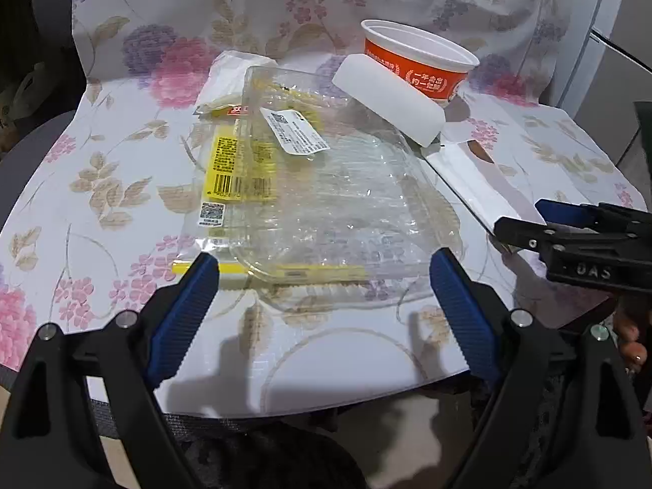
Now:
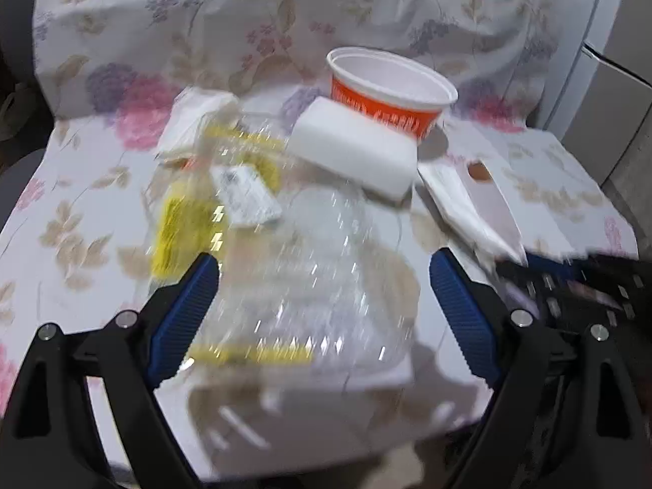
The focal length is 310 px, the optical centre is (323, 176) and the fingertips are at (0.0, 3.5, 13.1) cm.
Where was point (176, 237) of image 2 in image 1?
[227, 168]
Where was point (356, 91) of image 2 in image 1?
[389, 50]
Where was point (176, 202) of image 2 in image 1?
[225, 139]
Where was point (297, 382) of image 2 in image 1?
[353, 297]
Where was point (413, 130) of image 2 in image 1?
[441, 90]
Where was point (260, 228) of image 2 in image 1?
[312, 157]
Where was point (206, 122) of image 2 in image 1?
[252, 73]
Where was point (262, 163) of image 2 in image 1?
[305, 111]
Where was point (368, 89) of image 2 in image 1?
[401, 48]
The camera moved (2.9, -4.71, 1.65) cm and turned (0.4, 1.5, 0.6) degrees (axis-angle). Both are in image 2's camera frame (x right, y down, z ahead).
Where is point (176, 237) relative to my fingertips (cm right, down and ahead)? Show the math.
Same point in image 1: (227, 168)
Lens distortion: too large to triangulate
Depth by eye ≈ 19.3 cm
Right of the camera ≈ -10.1 cm
Down from the camera ≈ 4.2 cm
From the fingertips = (right, down, depth) - fingertips = (-10.1, 4.2, 19.3) - (0.0, 3.5, 13.1) = (-10.1, 0.7, 6.2) cm
Between the fingers? no
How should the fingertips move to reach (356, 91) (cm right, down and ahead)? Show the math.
Same point in image 1: (389, 50)
Lens distortion: too large to triangulate
Depth by eye ≈ 28.0 cm
Right of the camera ≈ 3.1 cm
Down from the camera ≈ -7.9 cm
From the fingertips = (right, down, depth) - fingertips = (3.1, -7.9, 28.0) - (0.0, 3.5, 13.1) = (3.1, -11.4, 14.9) cm
Between the fingers? no
